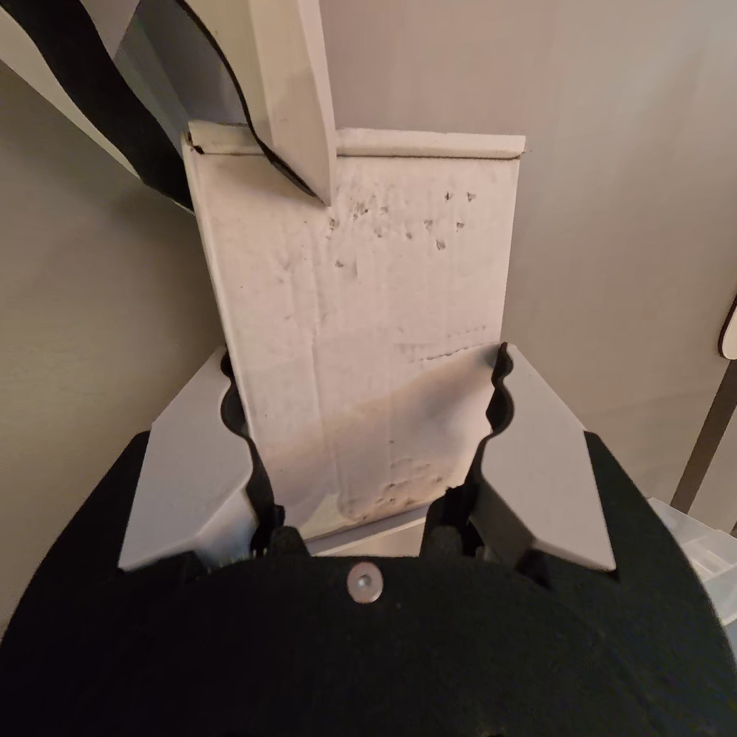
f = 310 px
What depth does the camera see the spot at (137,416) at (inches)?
5.6
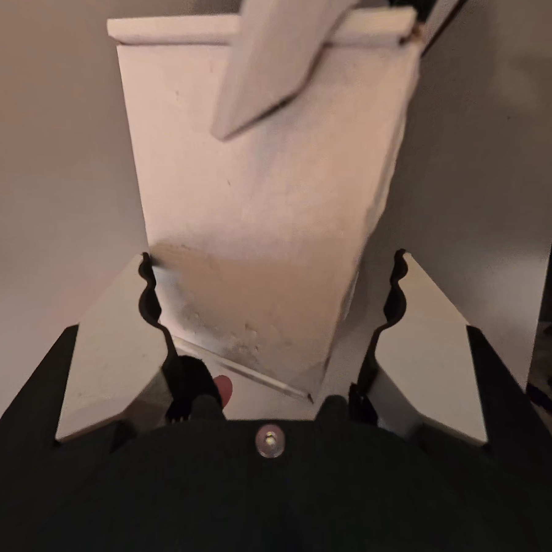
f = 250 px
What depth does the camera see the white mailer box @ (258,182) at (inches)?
3.5
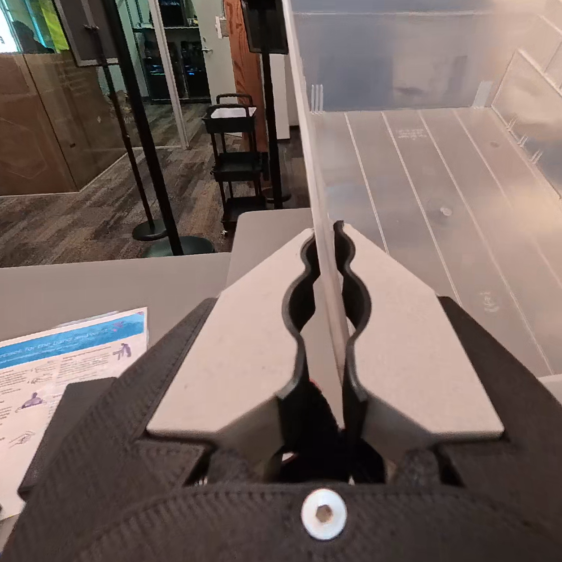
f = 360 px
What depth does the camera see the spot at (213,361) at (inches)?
3.1
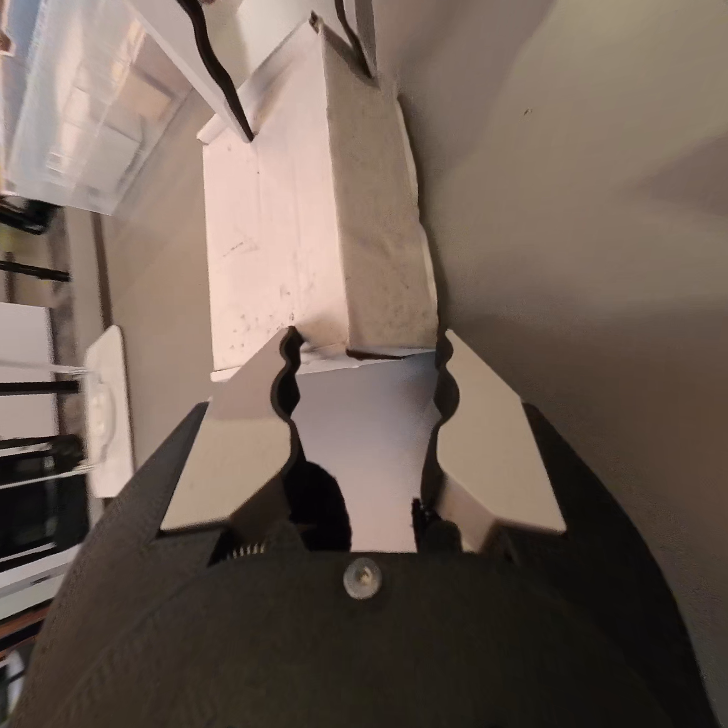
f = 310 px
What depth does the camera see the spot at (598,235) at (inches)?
4.7
